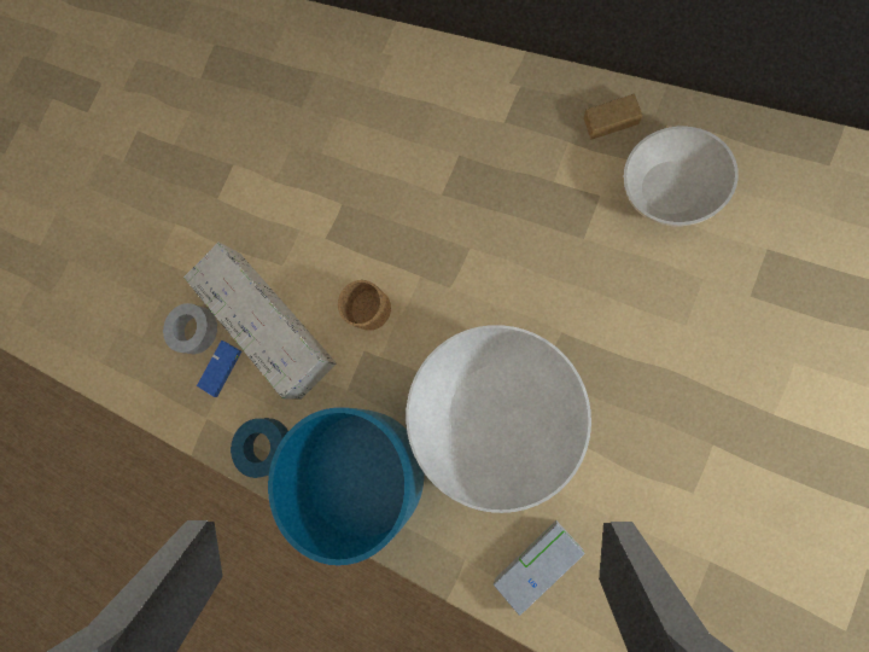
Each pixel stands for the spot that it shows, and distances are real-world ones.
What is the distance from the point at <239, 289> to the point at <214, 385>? 12 cm
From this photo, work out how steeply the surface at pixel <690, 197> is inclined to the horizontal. 1 degree
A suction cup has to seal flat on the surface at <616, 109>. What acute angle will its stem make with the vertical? 0 degrees
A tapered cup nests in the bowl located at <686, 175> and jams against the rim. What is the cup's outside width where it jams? 10 cm
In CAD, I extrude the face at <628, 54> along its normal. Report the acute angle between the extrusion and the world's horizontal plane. 0 degrees
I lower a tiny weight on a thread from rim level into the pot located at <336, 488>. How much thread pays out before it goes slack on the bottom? 6 cm
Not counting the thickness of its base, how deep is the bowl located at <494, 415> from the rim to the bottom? 5 cm
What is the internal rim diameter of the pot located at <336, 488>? 13 cm
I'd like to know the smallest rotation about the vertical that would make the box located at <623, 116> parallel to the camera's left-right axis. 13 degrees
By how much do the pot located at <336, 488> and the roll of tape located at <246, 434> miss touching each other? 2 cm
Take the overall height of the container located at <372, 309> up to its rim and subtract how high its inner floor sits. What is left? 3 cm
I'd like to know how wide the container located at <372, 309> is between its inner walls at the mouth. 4 cm
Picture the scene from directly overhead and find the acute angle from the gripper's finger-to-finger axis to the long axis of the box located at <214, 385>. 62 degrees
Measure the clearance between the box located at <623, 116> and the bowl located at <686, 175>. 3 cm
